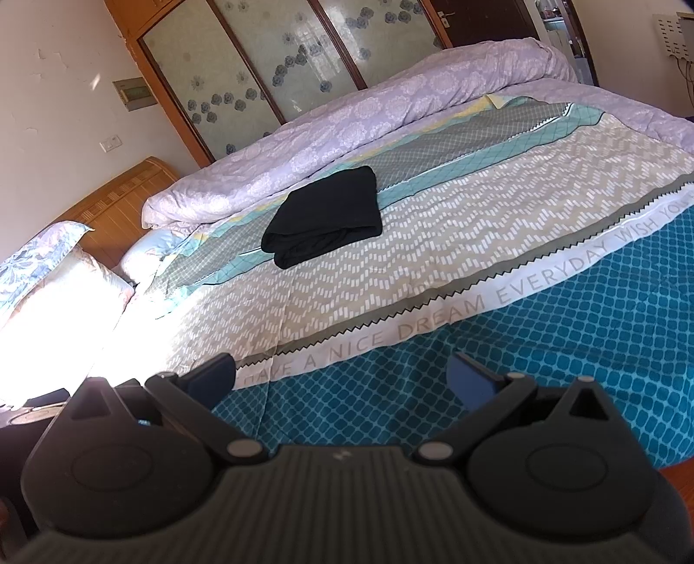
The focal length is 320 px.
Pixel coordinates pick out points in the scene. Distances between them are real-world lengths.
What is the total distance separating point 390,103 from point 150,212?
1097 millimetres

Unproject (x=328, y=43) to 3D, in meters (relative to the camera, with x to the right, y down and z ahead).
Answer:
(-0.079, -1.607, 1.795)

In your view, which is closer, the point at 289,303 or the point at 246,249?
the point at 289,303

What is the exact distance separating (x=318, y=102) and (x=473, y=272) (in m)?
2.17

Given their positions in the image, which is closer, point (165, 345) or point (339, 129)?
point (165, 345)

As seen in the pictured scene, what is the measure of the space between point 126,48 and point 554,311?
2.98 meters

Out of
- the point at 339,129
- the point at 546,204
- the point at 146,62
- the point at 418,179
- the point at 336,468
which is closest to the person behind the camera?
the point at 336,468

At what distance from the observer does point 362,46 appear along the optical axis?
70.30 inches

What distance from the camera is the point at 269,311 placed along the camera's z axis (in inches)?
18.81

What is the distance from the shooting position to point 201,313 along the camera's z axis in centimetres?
59.0

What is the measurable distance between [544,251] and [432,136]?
1.786 ft

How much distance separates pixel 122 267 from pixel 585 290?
136.7 centimetres

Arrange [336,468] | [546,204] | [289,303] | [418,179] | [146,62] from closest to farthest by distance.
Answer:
1. [336,468]
2. [546,204]
3. [289,303]
4. [418,179]
5. [146,62]

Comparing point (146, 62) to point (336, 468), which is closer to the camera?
point (336, 468)

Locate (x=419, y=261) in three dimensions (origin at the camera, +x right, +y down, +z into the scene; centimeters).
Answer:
(9.7, -2.1, 39.1)

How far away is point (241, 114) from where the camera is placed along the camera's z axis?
2.12 m

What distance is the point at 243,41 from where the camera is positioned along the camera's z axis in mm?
1784

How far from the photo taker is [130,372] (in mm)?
552

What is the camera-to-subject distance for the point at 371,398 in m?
0.27

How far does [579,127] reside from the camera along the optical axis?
43.9cm

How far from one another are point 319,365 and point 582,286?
276mm

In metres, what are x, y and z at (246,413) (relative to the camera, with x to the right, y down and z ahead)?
(-0.102, 0.146, 0.319)

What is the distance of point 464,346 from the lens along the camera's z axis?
0.26 metres
